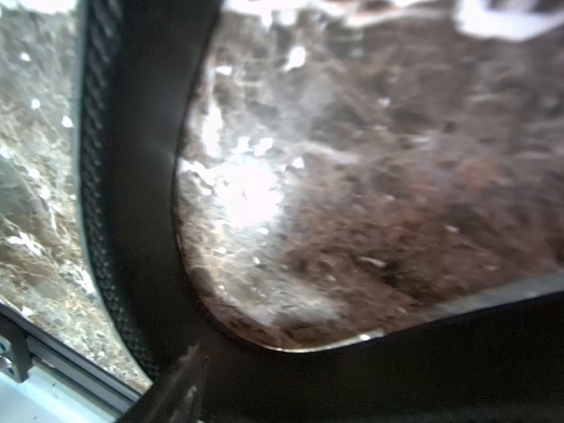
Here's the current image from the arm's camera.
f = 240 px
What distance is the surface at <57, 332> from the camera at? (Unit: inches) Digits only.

7.1

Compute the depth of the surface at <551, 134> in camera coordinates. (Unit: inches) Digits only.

2.2

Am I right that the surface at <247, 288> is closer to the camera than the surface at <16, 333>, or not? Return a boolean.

True

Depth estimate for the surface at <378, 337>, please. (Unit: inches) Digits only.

3.6

